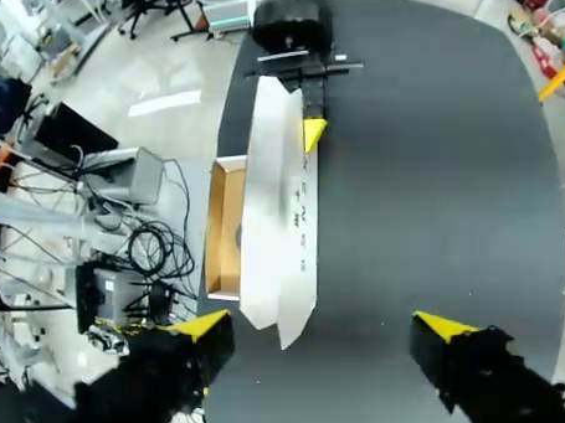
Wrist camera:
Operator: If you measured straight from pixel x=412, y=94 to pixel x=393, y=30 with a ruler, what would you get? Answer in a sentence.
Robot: Pixel x=393, y=30 lies at a distance from pixel x=412, y=94 of about 7.6 in.
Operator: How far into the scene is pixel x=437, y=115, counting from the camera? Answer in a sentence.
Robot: In camera coordinates, pixel x=437, y=115 has a depth of 14.8 in.
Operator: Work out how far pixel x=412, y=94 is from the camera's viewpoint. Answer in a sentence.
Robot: By my estimate, pixel x=412, y=94 is 15.4 in from the camera.
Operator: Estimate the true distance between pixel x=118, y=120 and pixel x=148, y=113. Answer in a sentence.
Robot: Pixel x=148, y=113 lies at a distance from pixel x=118, y=120 of about 11.8 in.
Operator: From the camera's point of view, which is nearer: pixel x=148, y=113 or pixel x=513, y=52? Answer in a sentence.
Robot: From the camera's viewpoint, the closer of pixel x=148, y=113 and pixel x=513, y=52 is pixel x=513, y=52.
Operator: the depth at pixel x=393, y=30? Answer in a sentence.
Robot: In camera coordinates, pixel x=393, y=30 has a depth of 17.0 in.
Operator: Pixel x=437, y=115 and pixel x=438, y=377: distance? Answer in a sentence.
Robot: Pixel x=438, y=377 lies at a distance from pixel x=437, y=115 of about 17.5 in.
